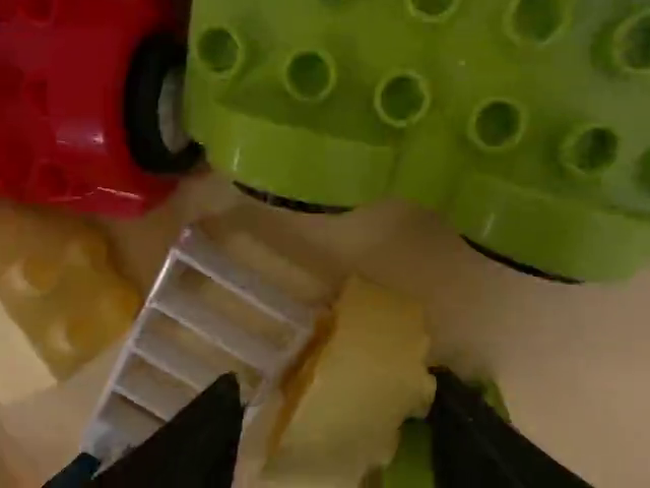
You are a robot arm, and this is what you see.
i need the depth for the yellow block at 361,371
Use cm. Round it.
Around 8 cm.
